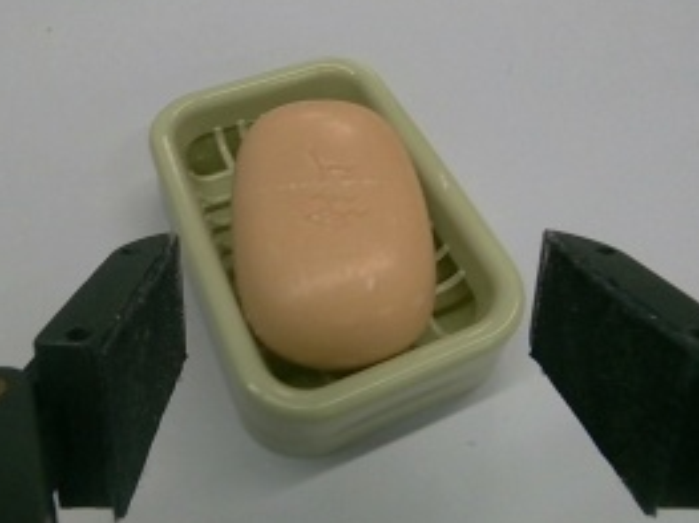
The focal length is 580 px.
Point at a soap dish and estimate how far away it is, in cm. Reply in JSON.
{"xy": [312, 410], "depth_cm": 14.0}
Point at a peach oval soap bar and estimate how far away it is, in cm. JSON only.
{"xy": [330, 226], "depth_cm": 15.5}
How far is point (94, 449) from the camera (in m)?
0.067
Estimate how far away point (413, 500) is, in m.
0.158
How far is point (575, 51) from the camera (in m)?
0.260
